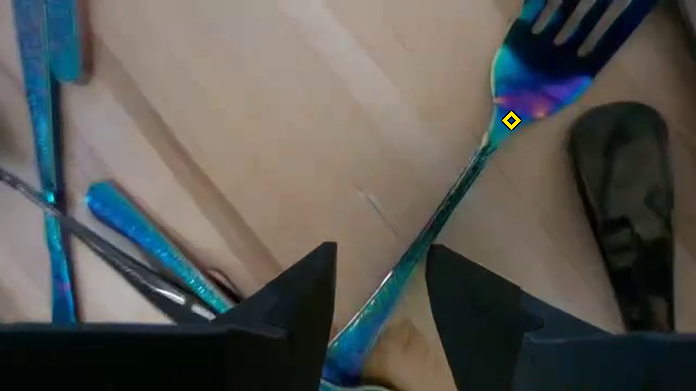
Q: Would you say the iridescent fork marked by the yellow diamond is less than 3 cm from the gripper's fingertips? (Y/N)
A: N
